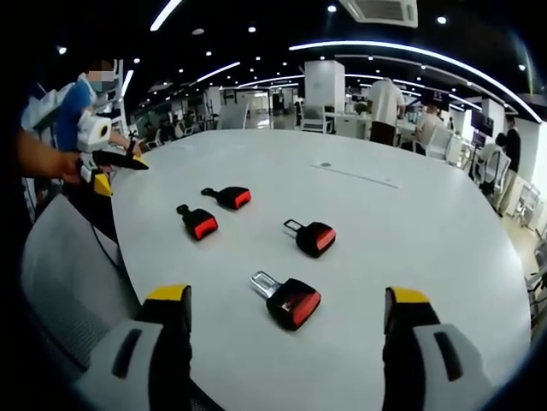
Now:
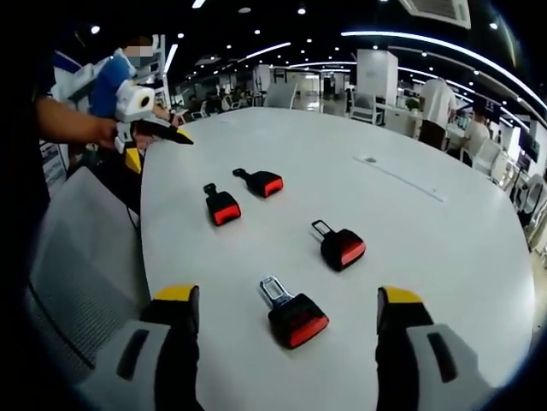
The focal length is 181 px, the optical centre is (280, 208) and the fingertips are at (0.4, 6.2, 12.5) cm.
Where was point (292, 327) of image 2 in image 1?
[291, 307]
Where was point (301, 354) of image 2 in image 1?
[304, 331]
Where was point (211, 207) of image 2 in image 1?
[189, 224]
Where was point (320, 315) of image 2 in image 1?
[312, 292]
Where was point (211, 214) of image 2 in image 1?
[190, 230]
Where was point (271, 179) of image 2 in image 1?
[239, 192]
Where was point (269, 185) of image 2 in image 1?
[239, 198]
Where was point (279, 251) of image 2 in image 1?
[259, 250]
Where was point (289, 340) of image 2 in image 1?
[291, 319]
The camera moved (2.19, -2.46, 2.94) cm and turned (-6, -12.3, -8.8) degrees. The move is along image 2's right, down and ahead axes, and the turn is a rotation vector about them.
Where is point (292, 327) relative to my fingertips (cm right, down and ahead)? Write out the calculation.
Same point in image 1: (291, 307)
Lens distortion: too large to triangulate
Estimated depth ≈ 14.2 cm
Right of the camera ≈ 1.1 cm
Down from the camera ≈ 11.0 cm
Offset = (right, down, depth) − fingertips = (1.1, 11.0, 14.2) − (0.4, 6.2, 12.5) = (0.7, 4.8, 1.7) cm
If I closed now, would that point be between the fingertips? no
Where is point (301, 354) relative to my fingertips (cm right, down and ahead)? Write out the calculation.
Same point in image 1: (304, 331)
Lens distortion: too large to triangulate
Estimated depth ≈ 13.9 cm
Right of the camera ≈ 2.1 cm
Down from the camera ≈ 14.8 cm
Offset = (right, down, depth) − fingertips = (2.1, 14.8, 13.9) − (0.4, 6.2, 12.5) = (1.7, 8.6, 1.4) cm
If I closed now, would that point be between the fingertips? no
